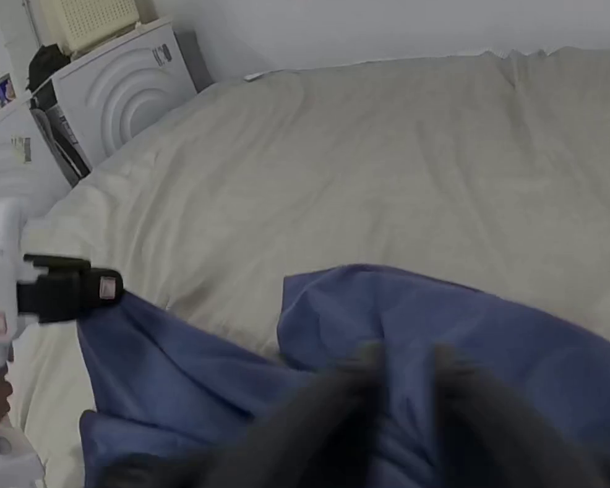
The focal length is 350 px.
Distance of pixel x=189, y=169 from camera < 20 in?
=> No.
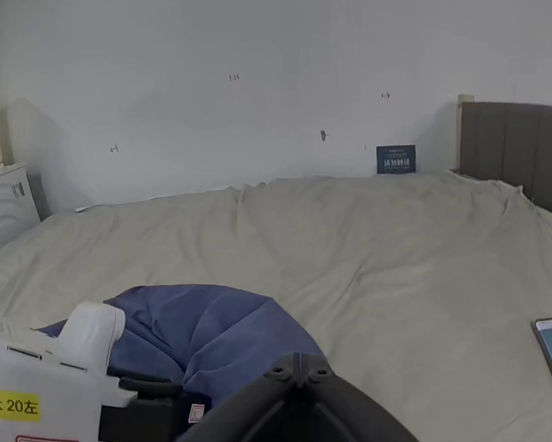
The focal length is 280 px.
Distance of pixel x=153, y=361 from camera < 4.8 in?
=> No.
